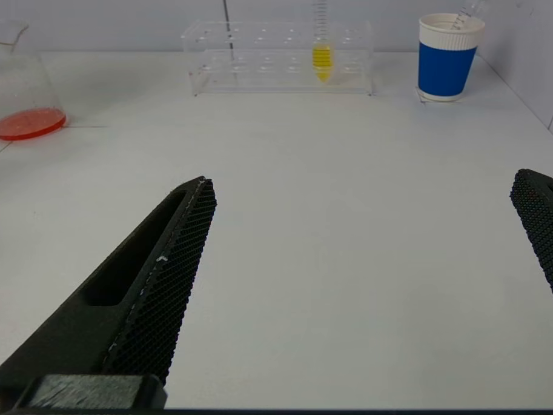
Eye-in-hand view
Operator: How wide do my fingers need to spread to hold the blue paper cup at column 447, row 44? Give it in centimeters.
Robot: 6.3 centimeters
